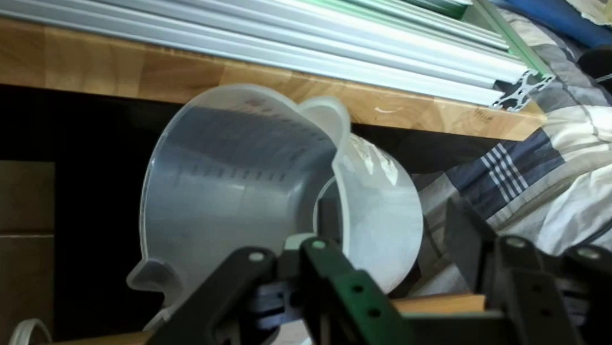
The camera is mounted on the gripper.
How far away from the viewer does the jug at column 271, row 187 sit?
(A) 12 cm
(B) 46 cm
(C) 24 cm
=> (C) 24 cm
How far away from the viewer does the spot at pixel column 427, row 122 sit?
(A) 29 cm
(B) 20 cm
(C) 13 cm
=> (A) 29 cm
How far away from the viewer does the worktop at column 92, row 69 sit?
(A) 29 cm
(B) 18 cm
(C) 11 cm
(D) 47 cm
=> (B) 18 cm
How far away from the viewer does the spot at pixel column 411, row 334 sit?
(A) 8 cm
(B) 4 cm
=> (A) 8 cm
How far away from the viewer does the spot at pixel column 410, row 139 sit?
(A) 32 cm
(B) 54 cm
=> (A) 32 cm
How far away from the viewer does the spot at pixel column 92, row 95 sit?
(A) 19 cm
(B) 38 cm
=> (A) 19 cm
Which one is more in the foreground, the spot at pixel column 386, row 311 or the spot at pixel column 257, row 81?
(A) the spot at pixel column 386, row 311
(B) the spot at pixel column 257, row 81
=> (A) the spot at pixel column 386, row 311
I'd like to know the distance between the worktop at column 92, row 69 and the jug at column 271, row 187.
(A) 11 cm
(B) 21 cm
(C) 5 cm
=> (A) 11 cm
